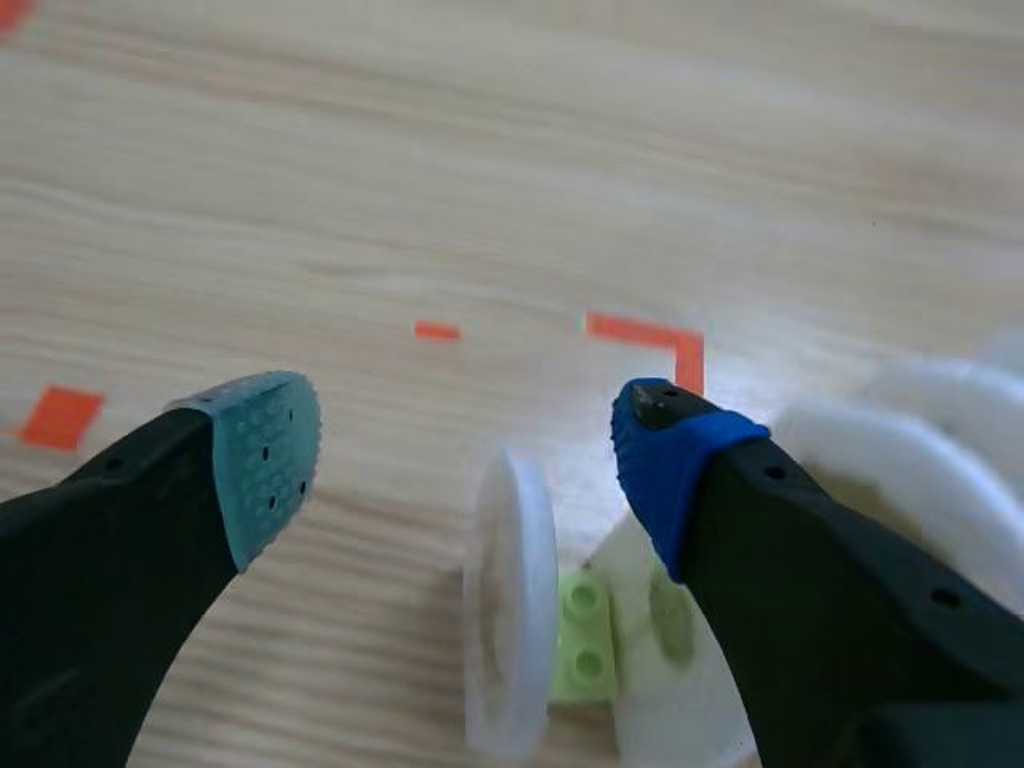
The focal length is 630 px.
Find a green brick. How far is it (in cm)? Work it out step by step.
Position in the image: (586, 640)
Edges: (584, 568), (584, 703)
Apparent size = 703 - 568 = 135 px
Physical size ~ 3.5 cm
Distance from the camera = focal length * physical size / apparent size = 630 * 3.5 / 135 = 16.3 cm
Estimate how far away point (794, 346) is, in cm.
24.0
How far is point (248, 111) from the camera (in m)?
0.261
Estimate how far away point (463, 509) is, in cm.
19.5
